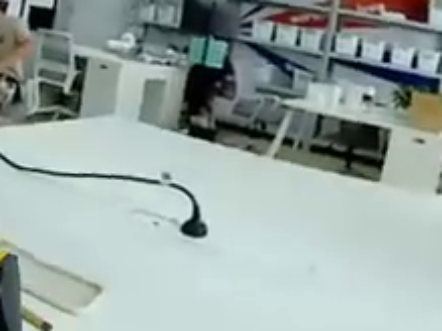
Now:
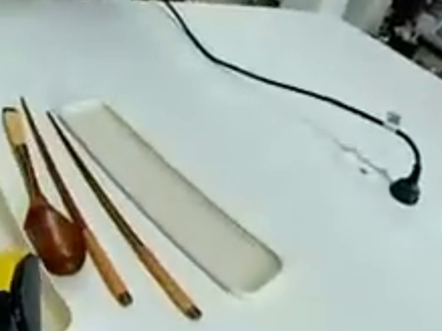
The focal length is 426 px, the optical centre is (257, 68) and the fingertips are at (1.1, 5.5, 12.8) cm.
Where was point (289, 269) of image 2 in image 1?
[108, 292]
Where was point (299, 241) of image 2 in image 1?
[113, 276]
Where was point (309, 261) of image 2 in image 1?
[126, 289]
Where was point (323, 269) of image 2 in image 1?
[136, 290]
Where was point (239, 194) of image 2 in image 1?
[59, 253]
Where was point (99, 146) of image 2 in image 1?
out of view
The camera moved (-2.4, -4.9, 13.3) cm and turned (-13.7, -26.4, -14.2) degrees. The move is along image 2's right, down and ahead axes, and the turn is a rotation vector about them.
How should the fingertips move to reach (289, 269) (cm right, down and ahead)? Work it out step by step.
Same point in image 1: (108, 292)
Lens distortion: too large to triangulate
Depth ~ 29.7 cm
Right of the camera ~ 2.4 cm
Down from the camera ~ 15.2 cm
From the fingertips = (right, down, depth) - fingertips = (2.4, 15.2, 29.7) - (1.1, 5.5, 12.8) = (1.3, 9.7, 16.9) cm
If I closed now, would that point be between the fingertips? no
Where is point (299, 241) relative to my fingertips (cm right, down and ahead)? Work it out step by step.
Same point in image 1: (113, 276)
Lens distortion: too large to triangulate
Depth ~ 32.9 cm
Right of the camera ~ 3.5 cm
Down from the camera ~ 14.2 cm
From the fingertips = (right, down, depth) - fingertips = (3.5, 14.2, 32.9) - (1.1, 5.5, 12.8) = (2.4, 8.7, 20.1) cm
If I closed now, would that point be between the fingertips? no
